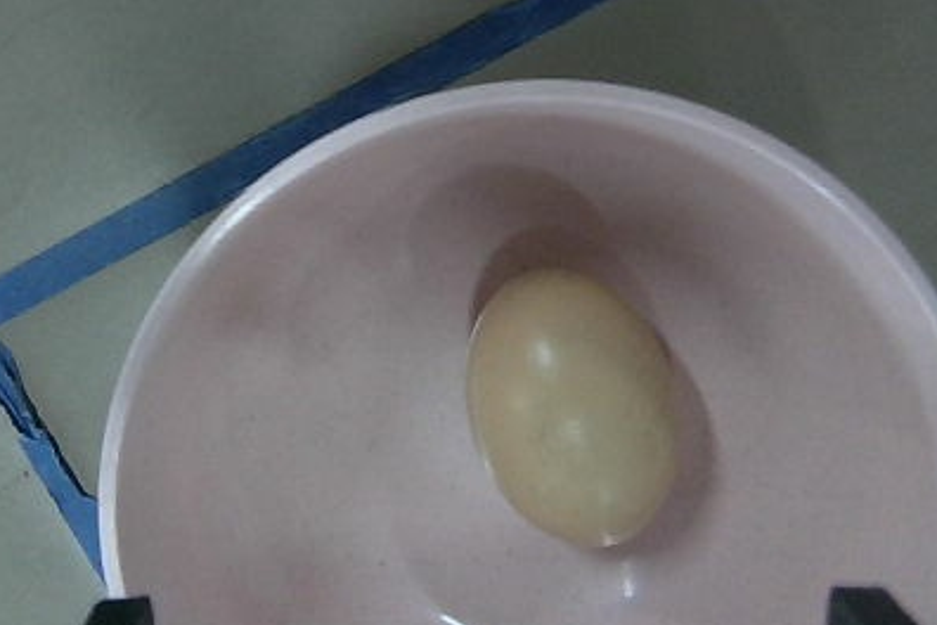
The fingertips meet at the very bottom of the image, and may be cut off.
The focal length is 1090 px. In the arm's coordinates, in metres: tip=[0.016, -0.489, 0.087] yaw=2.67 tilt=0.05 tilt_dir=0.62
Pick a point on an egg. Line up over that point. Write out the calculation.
Egg: pixel (571, 420)
Going straight down, the gripper lands at: (460, 432)
Error right in the image ≈ 0.021 m
Error up in the image ≈ 0.012 m
Image right, in the arm's axes = (cos(yaw), sin(yaw)) = (cos(2.67), sin(2.67)) = (-0.891, 0.454)
Image up, in the arm's axes = (-sin(yaw), cos(yaw)) = (-0.454, -0.891)
Move = error right · image right + error up · image up = 0.021 · (-0.891, 0.454) + 0.012 · (-0.454, -0.891) = (-0.024, -0.001) m
Target = tip + move = (0.016, -0.489) + (-0.024, -0.001) = (-0.008, -0.490) m
Length of the move = √((-0.024)² + (-0.001)²) = 0.024 m
Lined up before the move (within 0.02 m)? 0.024 ≥ 0.02, so no
